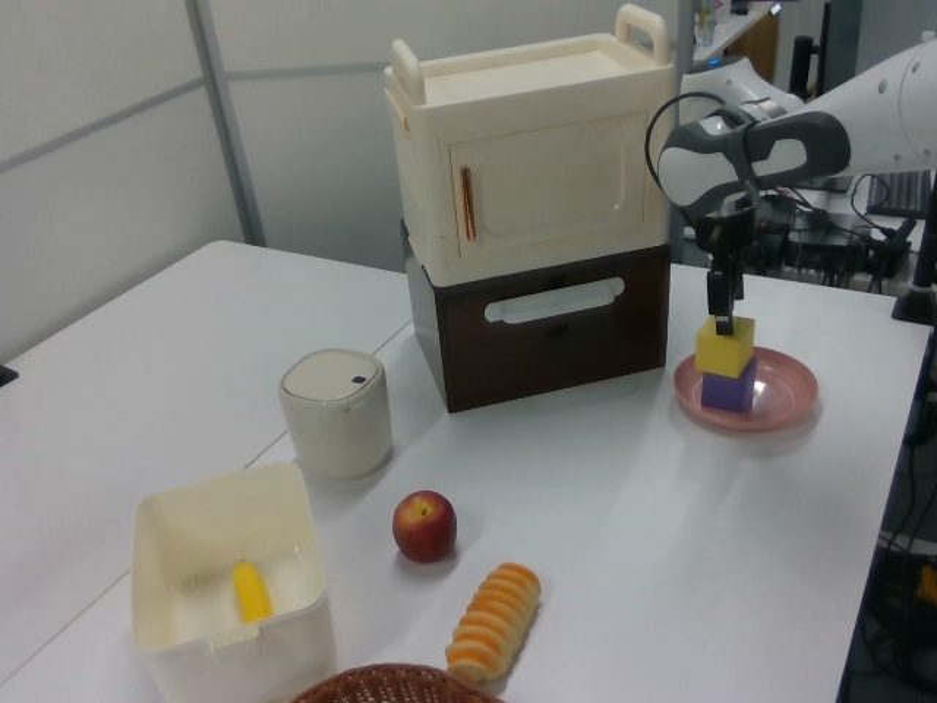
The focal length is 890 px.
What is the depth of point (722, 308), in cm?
114.1
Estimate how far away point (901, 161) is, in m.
0.782
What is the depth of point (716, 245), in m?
1.133
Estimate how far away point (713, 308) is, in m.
1.146
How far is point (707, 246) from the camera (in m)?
1.142
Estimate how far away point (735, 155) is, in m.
0.894
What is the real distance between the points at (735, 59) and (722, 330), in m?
0.344
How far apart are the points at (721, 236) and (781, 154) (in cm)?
28.2
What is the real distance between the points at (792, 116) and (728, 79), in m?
0.198
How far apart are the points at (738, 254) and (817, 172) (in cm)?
35.6
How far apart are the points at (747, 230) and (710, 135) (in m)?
0.227
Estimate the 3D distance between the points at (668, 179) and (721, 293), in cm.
21.1
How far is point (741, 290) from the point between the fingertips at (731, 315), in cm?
4.7
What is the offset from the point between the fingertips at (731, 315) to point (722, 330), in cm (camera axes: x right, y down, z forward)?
-2.5, 2.1, -4.7
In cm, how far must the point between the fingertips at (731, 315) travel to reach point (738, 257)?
8.7
